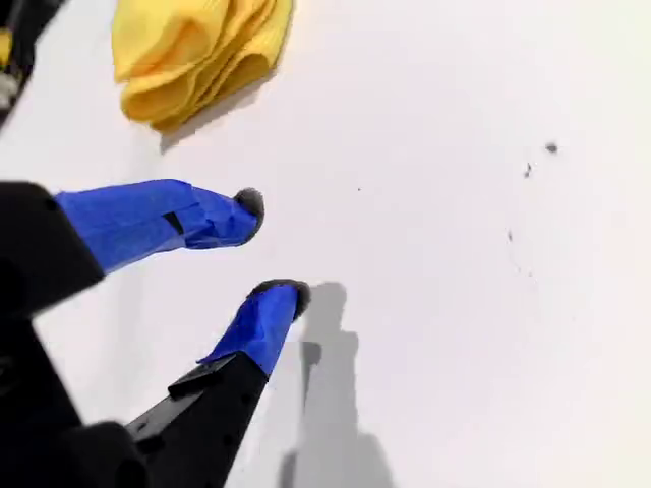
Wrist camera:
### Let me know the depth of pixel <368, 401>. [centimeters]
Approximately 14.8 cm.

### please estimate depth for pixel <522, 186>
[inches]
Approximately 5.5 in.

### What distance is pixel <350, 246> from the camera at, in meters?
Approximately 0.174 m.

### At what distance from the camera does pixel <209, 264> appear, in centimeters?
Approximately 22.6 cm.

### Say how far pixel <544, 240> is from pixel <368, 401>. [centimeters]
Approximately 7.3 cm.

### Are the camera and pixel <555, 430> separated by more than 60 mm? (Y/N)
Y.

